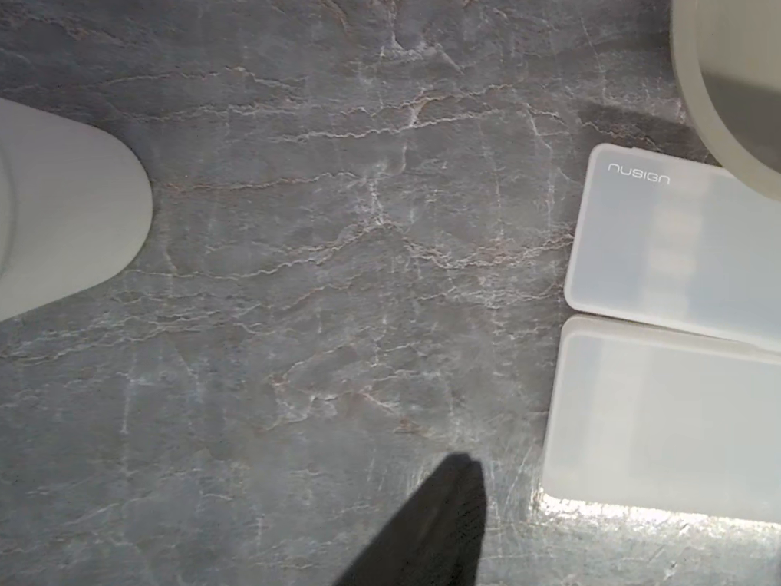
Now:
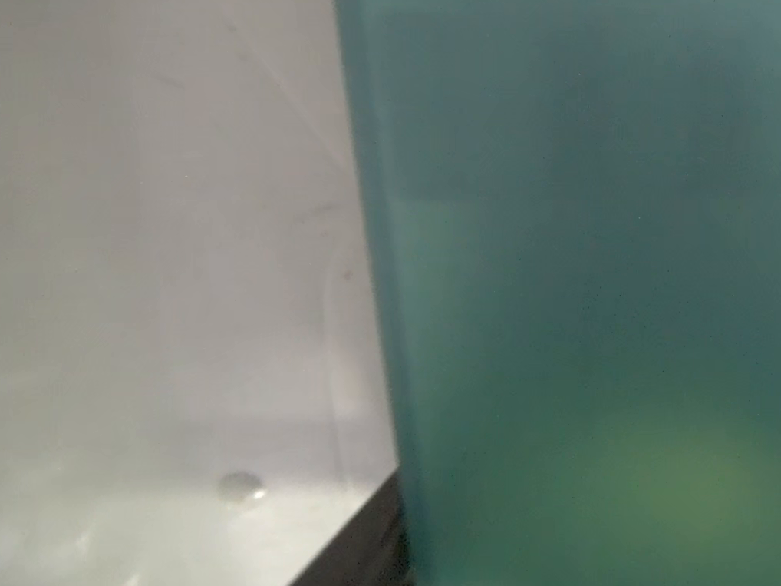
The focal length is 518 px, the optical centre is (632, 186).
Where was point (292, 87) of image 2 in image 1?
out of view
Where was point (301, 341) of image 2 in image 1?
out of view
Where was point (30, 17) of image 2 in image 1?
out of view
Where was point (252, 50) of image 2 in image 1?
out of view
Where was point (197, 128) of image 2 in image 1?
out of view
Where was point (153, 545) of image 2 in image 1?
out of view
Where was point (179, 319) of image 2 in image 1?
out of view
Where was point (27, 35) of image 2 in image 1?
out of view
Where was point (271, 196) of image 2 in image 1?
out of view
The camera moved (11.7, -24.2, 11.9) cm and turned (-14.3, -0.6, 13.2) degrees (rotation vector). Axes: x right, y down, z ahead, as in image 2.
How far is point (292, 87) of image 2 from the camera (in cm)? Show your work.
Same point in image 1: out of view, so can't triangulate
Depth by eye ≈ 8.4 cm
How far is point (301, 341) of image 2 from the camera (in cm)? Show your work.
Same point in image 1: out of view, so can't triangulate
Depth by eye ≈ 9.3 cm
